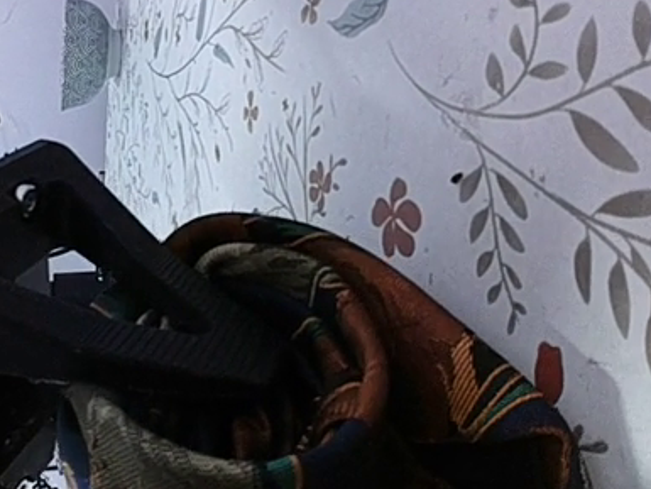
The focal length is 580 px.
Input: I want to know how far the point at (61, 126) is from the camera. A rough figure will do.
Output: 67 centimetres
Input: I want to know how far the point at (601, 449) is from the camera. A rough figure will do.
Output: 7 centimetres
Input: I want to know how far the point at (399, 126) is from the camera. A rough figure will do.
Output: 11 centimetres
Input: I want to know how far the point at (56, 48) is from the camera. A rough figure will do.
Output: 62 centimetres
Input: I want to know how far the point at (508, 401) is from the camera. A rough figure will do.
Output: 8 centimetres
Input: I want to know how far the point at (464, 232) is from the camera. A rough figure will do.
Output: 10 centimetres
